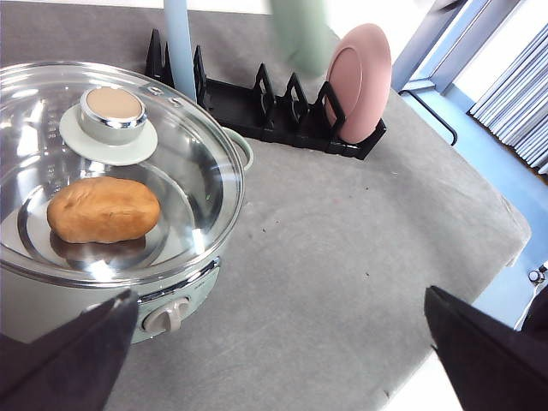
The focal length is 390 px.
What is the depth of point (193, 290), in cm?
32.2
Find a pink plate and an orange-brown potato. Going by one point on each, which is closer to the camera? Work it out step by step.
Pink plate: at (360, 76), depth ≈ 63.6 cm
Orange-brown potato: at (104, 209), depth ≈ 34.6 cm
Depths: 34.6 < 63.6
Closer: orange-brown potato
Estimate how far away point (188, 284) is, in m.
0.309
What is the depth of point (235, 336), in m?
0.426
